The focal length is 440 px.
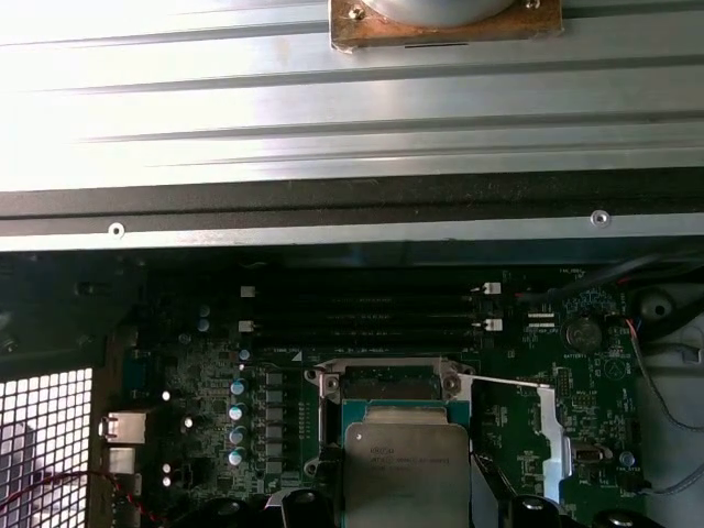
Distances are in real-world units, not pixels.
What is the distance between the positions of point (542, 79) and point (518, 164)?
0.062 m

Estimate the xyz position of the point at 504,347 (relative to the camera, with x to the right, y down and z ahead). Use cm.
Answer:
(9.2, 4.6, 26.3)

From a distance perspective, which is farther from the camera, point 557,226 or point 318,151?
point 318,151

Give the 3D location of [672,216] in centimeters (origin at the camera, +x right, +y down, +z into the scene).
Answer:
(8.5, -1.4, 11.4)

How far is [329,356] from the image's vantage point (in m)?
0.266

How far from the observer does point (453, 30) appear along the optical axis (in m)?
0.295

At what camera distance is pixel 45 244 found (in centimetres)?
12.6

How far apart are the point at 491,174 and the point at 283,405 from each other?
0.653ft

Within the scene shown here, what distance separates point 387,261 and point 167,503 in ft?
0.649

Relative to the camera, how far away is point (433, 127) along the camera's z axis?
0.977 feet

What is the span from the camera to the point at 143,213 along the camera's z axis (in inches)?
4.98

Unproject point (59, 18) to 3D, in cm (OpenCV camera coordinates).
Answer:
(-22.1, -19.0, 32.5)

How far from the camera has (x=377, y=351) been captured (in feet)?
0.862

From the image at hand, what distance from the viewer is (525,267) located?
0.858ft

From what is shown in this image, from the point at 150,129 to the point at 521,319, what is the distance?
0.285m

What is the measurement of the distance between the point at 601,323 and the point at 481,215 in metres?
0.192

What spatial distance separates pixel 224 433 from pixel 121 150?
21.2 cm

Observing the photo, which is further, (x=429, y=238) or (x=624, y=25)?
(x=624, y=25)

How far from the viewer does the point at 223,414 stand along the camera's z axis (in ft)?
0.885

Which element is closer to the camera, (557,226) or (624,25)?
(557,226)

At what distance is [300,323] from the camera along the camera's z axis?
0.875ft
